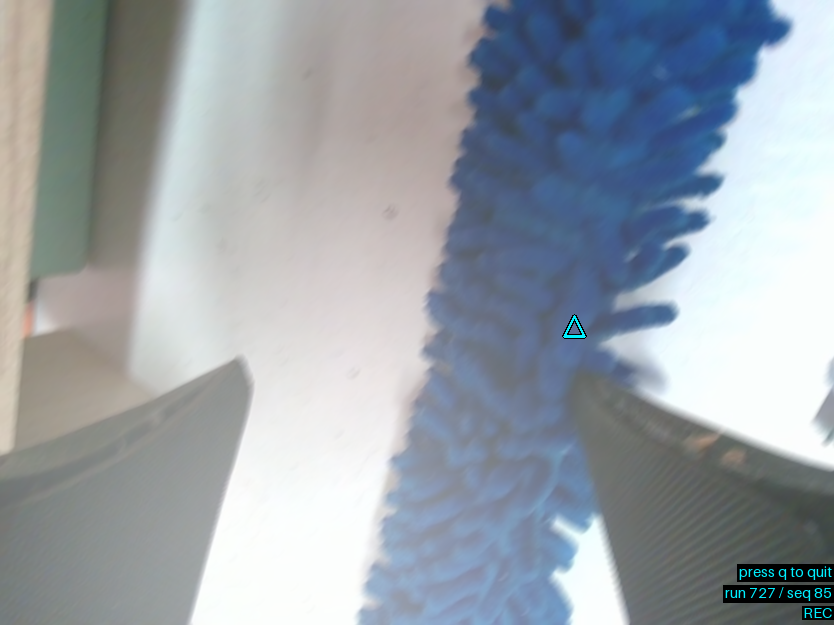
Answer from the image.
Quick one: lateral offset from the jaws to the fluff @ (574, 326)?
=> 4.9 cm to the right
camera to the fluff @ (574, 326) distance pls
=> 15.5 cm
